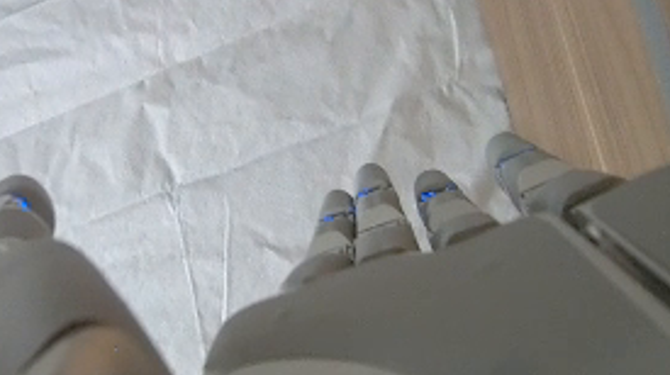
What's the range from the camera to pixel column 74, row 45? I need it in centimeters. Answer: 53.9 centimeters.
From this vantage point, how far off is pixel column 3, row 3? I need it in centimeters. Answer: 54.5 centimeters.
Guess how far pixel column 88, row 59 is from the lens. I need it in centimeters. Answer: 53.9 centimeters.
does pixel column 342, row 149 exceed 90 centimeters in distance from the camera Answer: No.
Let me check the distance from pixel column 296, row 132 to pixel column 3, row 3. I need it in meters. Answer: 0.366 meters.
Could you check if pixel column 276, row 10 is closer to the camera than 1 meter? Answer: Yes.
